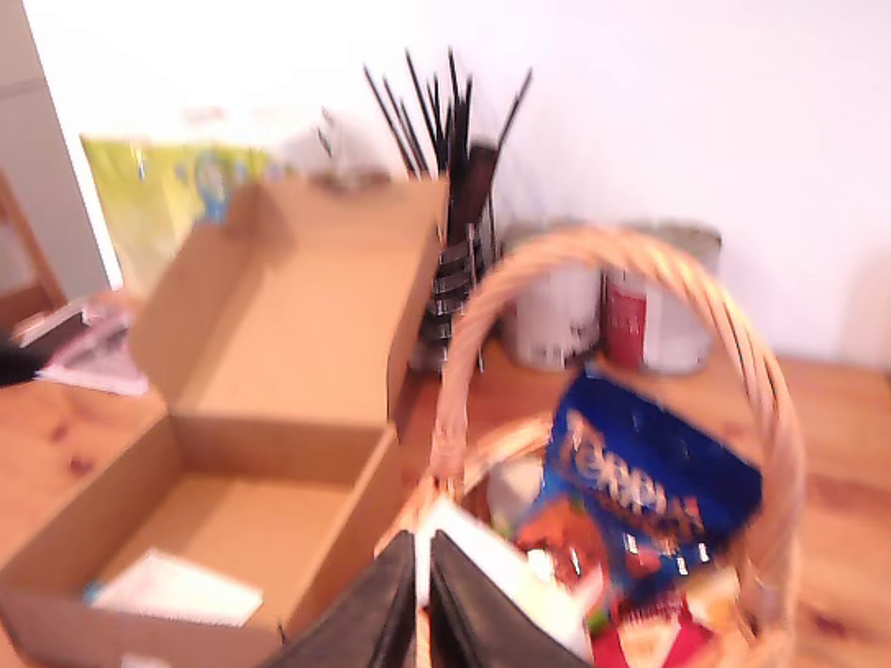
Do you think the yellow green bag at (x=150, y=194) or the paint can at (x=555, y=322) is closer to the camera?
paint can
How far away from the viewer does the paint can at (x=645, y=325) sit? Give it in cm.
68.6
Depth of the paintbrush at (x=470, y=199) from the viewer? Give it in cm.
69.2
